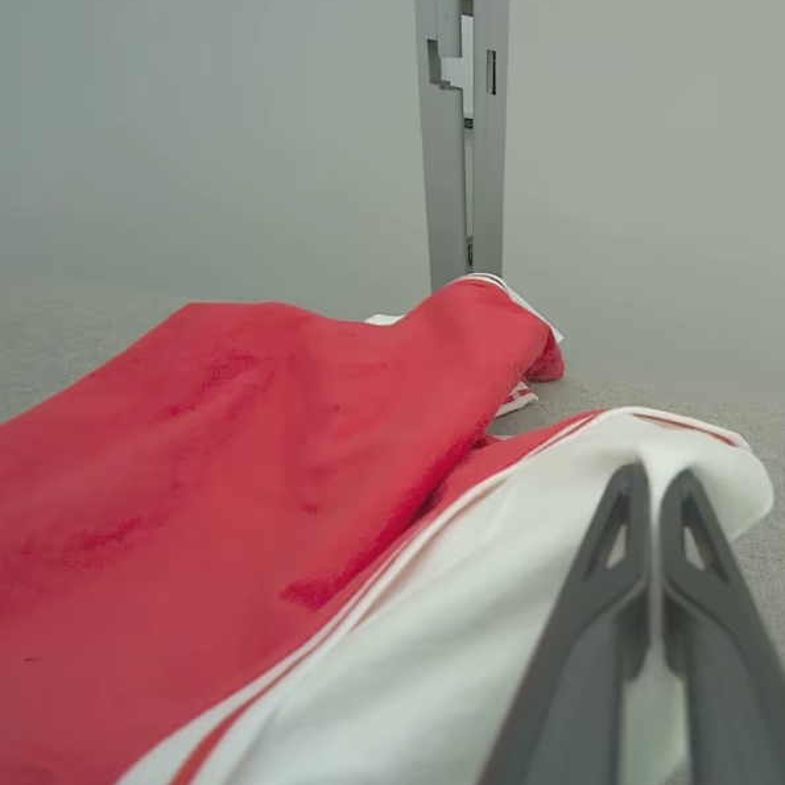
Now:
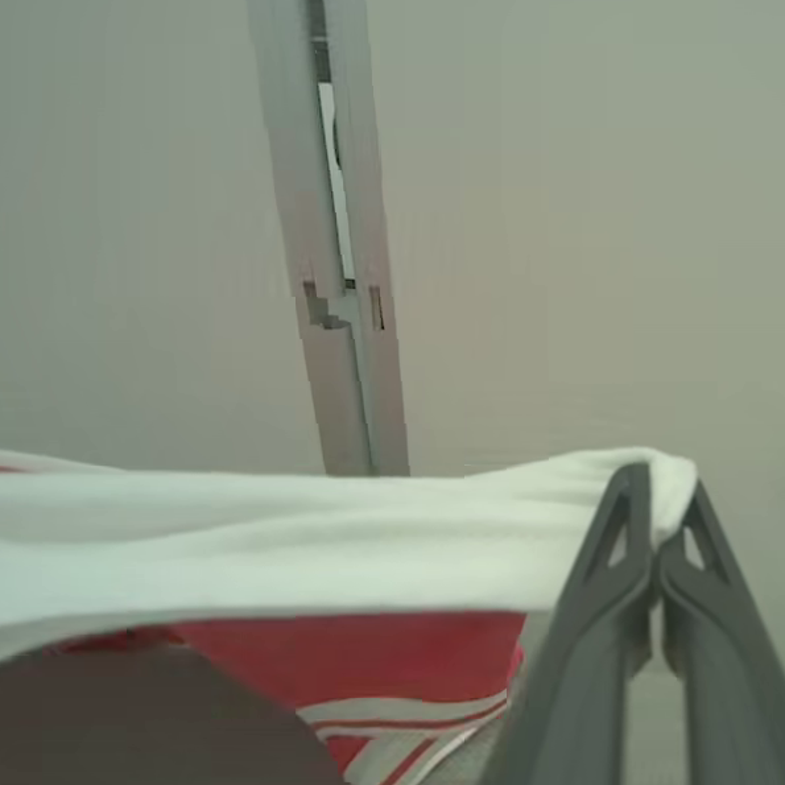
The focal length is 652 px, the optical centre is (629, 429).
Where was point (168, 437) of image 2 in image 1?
[290, 183]
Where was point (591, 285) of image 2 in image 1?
[687, 68]
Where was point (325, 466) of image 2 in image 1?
[428, 232]
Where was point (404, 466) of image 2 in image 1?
[499, 230]
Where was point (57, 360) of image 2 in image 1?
[194, 100]
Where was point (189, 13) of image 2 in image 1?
out of view
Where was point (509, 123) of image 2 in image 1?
out of view
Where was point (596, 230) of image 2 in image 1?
[699, 13]
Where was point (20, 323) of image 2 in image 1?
[161, 60]
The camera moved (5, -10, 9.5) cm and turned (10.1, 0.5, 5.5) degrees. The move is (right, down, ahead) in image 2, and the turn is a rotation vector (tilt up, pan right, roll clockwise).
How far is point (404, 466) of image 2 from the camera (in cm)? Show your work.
Match in image 1: (499, 230)
Lens distortion: small
Corrected for the turn = (499, 230) rotated by (-10.1, -0.5, -5.5) degrees = (485, 363)
Shift in y = 363 - 466 = -103 px
Pixels from centre = 363 - 429 = -66 px
Depth = (focal length · move down - pixels from centre · move ahead) / shift = (652 · (-10) - (-66) · 9.5) / (-103) = (-6520 - (-627)) / (-103) = -5893 / (-103) = 57.2 cm
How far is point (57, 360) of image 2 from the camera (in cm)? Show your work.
Match in image 1: (194, 100)
Lens distortion: too large to triangulate
Depth by eye ≈ 53.8 cm
